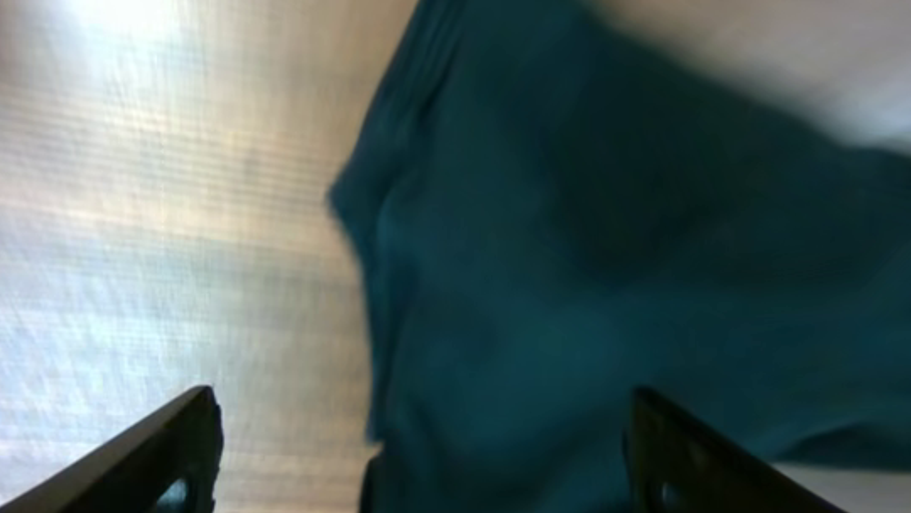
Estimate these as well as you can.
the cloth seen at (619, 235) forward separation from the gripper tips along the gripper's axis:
74 millimeters
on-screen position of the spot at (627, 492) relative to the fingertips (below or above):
Below
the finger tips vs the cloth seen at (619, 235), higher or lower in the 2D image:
Lower
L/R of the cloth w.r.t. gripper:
Right
